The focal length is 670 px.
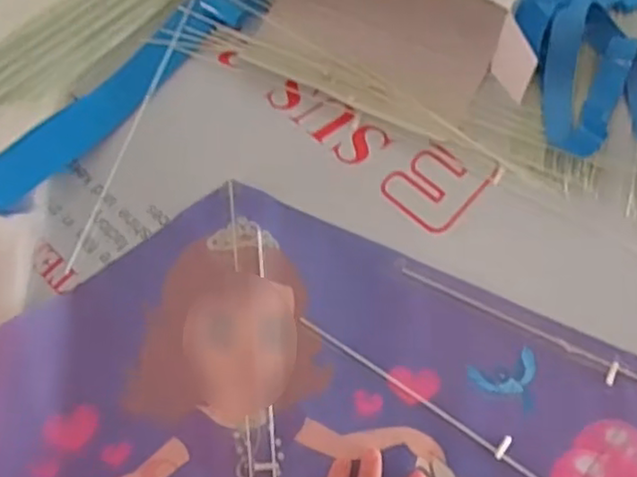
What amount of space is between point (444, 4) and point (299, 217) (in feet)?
0.829

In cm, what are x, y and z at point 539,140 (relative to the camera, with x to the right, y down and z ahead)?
(18.3, -8.0, 57.0)

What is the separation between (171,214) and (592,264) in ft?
1.124

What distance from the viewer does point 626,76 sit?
586 millimetres

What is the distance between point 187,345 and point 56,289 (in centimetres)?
12.1

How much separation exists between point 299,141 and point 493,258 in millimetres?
191

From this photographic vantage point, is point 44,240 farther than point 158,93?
No

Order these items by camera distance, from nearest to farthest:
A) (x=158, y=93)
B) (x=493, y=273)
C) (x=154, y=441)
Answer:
1. (x=154, y=441)
2. (x=493, y=273)
3. (x=158, y=93)

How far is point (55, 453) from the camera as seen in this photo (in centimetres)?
47.7

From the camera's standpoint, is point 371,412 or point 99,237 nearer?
point 371,412

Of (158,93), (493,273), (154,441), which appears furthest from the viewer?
(158,93)

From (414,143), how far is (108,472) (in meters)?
0.361

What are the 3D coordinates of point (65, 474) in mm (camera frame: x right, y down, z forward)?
(-185, 173, 472)

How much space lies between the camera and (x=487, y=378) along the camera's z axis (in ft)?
1.633

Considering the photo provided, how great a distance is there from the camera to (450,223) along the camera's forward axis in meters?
0.551

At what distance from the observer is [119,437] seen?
488 millimetres

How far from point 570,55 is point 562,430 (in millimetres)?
306

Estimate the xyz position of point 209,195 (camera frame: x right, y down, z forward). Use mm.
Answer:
(-92, -35, 564)

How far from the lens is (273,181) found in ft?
1.866

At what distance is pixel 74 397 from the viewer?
0.499m

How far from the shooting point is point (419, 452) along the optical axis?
0.475m

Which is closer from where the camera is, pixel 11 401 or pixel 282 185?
pixel 11 401

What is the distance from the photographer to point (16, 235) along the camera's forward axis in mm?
538
